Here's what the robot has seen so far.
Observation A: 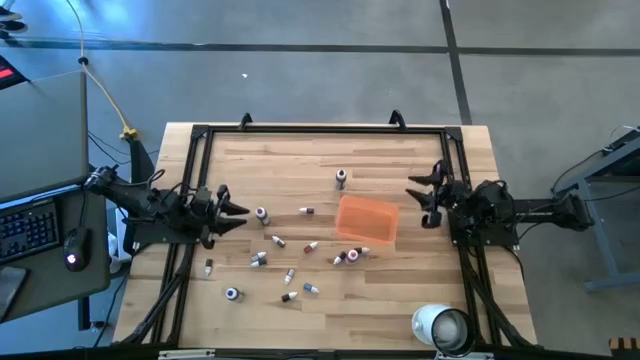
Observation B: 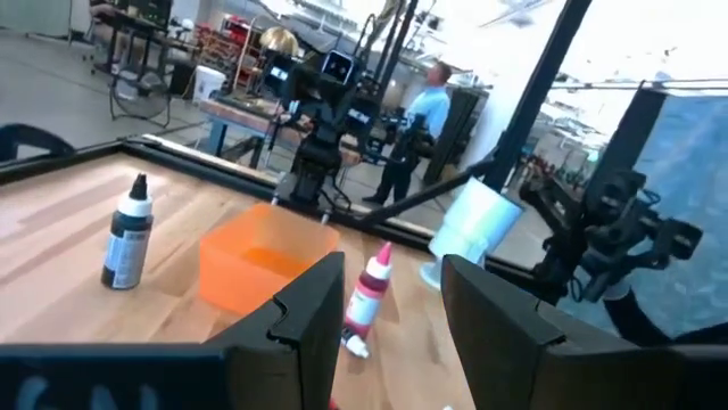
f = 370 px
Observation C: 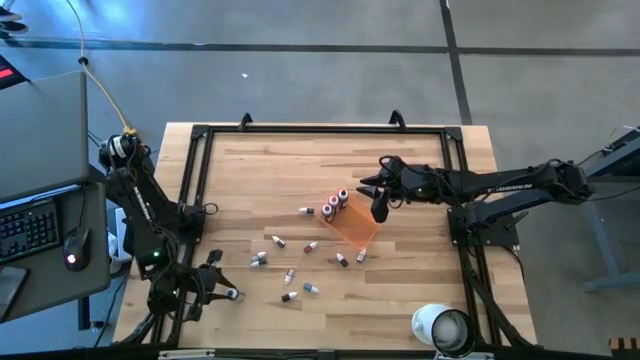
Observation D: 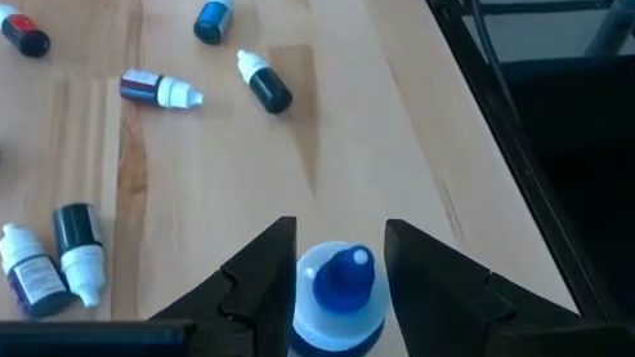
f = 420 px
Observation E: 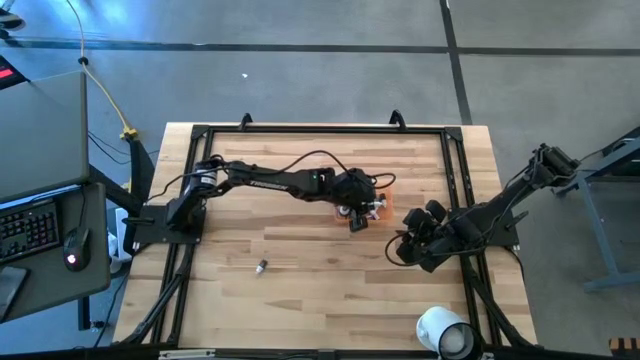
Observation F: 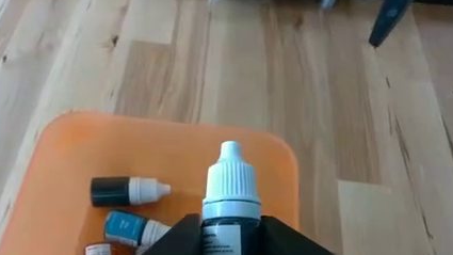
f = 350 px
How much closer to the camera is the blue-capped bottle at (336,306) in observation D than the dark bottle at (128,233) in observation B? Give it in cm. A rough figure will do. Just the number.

25

